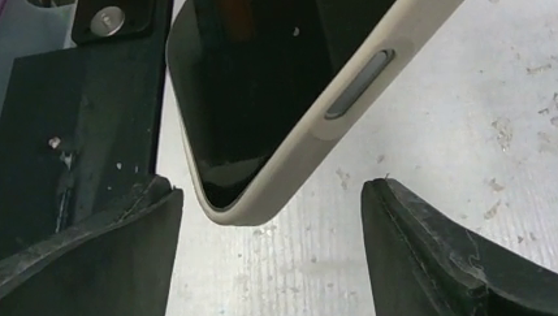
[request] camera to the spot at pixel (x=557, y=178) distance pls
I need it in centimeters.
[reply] Maybe 31.9 cm.
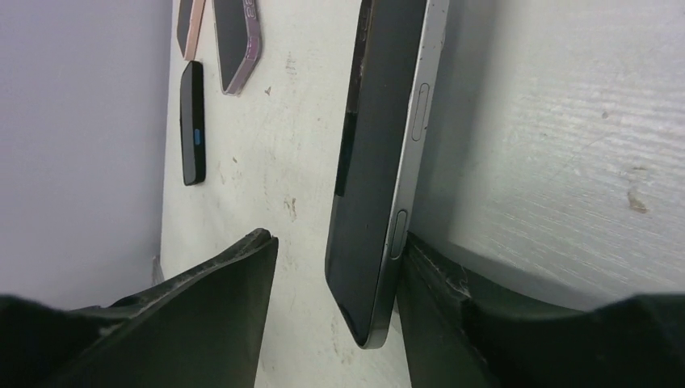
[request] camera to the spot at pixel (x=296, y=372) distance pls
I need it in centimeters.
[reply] Maybe 23.7 cm.
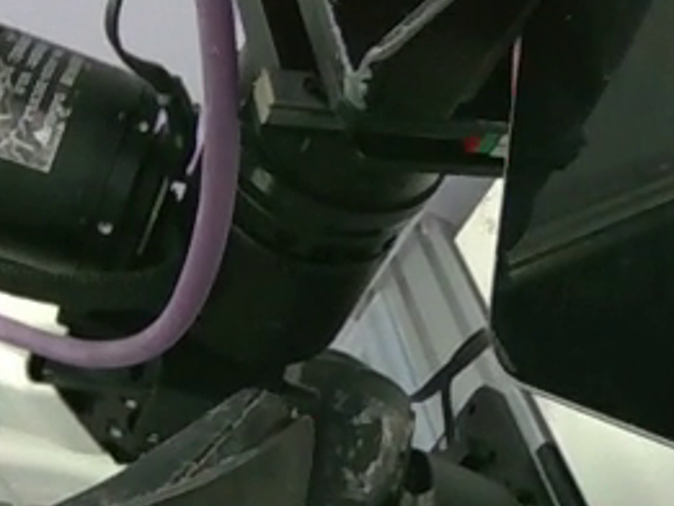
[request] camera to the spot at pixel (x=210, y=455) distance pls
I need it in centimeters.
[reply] Maybe 11.7 cm.
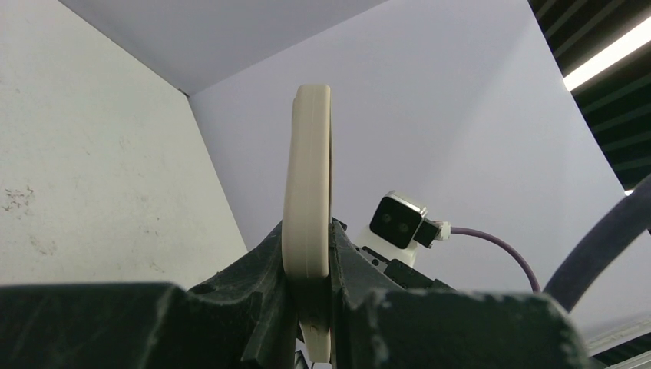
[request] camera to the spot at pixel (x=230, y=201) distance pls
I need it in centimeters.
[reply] Maybe 87.0 cm.
